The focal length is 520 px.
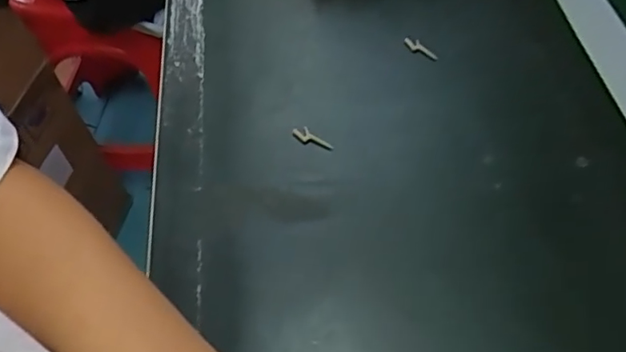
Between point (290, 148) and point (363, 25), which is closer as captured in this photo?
point (290, 148)

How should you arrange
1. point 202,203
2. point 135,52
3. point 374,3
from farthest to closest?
point 135,52 > point 374,3 > point 202,203

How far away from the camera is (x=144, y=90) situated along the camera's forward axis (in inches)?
53.92

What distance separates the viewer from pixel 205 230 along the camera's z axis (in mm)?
307

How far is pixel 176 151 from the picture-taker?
1.112ft

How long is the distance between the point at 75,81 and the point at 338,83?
1.192 metres

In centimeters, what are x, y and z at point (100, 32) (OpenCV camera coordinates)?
(-37.1, -25.1, 91.3)

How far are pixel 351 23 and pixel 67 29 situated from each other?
693 millimetres

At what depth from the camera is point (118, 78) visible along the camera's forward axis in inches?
53.43

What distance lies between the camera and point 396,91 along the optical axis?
37.6 cm

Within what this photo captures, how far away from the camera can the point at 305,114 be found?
0.365 m

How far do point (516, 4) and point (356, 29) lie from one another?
129 mm

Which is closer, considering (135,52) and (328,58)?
(328,58)

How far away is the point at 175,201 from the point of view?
0.316 m

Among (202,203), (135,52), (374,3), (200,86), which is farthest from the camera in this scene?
(135,52)

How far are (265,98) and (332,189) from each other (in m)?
0.095

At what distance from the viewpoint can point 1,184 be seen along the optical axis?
0.819 ft

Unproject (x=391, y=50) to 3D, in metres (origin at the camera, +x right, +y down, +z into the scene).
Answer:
(0.058, -0.094, 0.391)

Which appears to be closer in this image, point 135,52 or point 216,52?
point 216,52

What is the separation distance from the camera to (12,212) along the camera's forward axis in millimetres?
242

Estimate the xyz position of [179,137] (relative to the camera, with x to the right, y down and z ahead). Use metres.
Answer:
(-0.088, -0.026, 0.347)

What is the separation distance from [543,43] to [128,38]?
736 mm

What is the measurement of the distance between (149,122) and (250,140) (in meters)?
1.112
